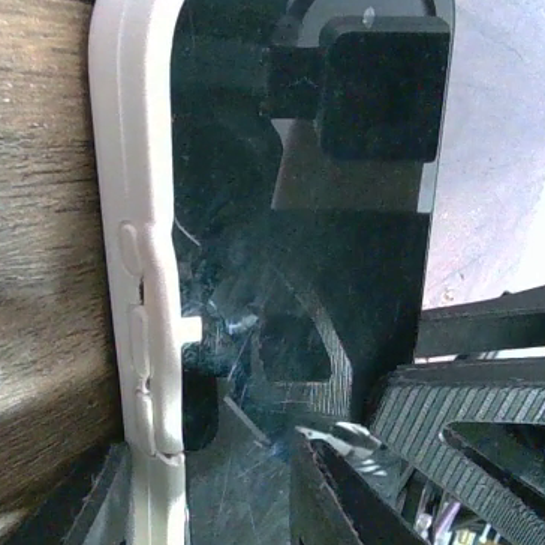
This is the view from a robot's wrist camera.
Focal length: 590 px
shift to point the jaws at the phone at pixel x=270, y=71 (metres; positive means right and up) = [0.01, 0.06]
